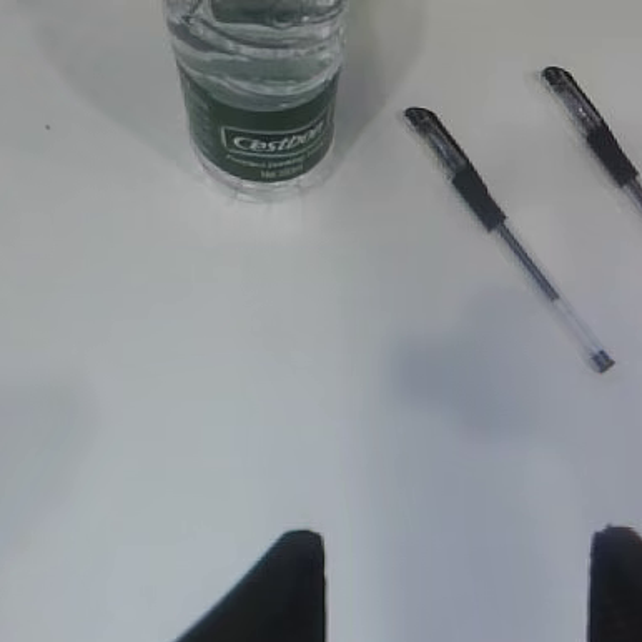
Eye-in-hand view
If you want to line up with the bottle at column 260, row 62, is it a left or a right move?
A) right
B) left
B
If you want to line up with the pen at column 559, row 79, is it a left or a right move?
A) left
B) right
B
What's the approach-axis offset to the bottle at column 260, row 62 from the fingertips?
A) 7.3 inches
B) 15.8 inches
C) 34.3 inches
A
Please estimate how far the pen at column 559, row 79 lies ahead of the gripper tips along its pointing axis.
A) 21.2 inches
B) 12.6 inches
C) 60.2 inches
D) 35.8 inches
B
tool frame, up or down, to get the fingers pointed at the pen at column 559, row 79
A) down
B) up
B
